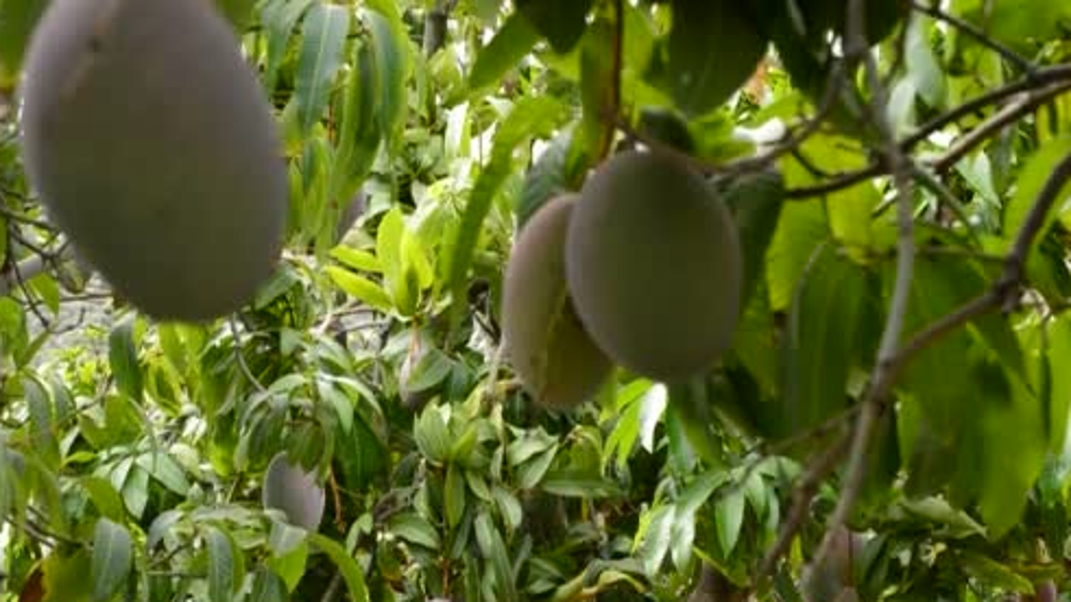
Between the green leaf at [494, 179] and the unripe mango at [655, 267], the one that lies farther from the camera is the green leaf.
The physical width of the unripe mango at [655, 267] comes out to 0.09 metres.
